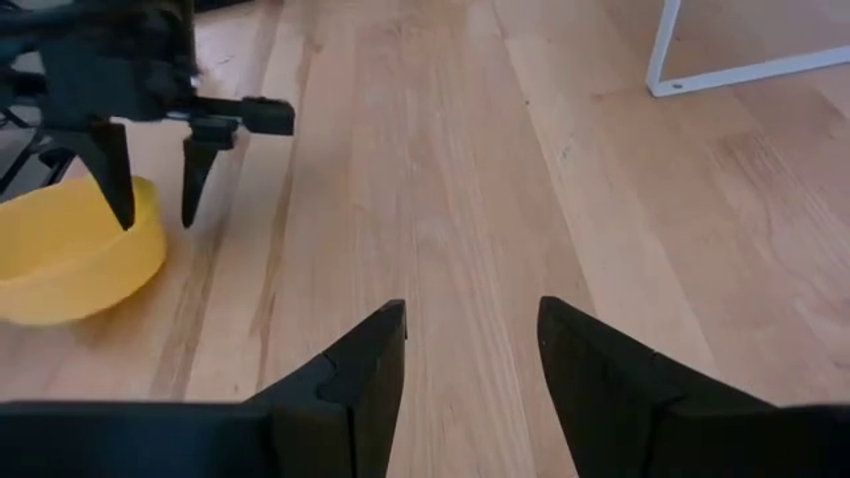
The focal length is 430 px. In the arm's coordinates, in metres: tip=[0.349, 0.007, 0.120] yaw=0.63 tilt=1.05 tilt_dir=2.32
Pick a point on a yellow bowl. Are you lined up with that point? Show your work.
Yellow bowl: at (77, 263)
Where the gripper would land, going straight down: (503, 436)
Gap right in the picture ≈ -0.224 m
Gap up in the picture ≈ 0.084 m
Picture right, in the arm's axes = (cos(yaw), sin(yaw)) = (cos(0.63), sin(0.63)) = (0.808, 0.589)
Picture up, in the arm's axes = (-sin(yaw), cos(yaw)) = (-0.589, 0.808)
Move = gap right × picture right + gap up × picture up = -0.224 × (0.808, 0.589) + 0.084 × (-0.589, 0.808) = (-0.230, -0.064) m
Target = tip + move = (0.349, 0.007) + (-0.230, -0.064) = (0.119, -0.057) m
Length of the move = √((-0.230)² + (-0.064)²) = 0.239 m
Lined up (within 0.02 m)? 0.239 ≥ 0.02, so no
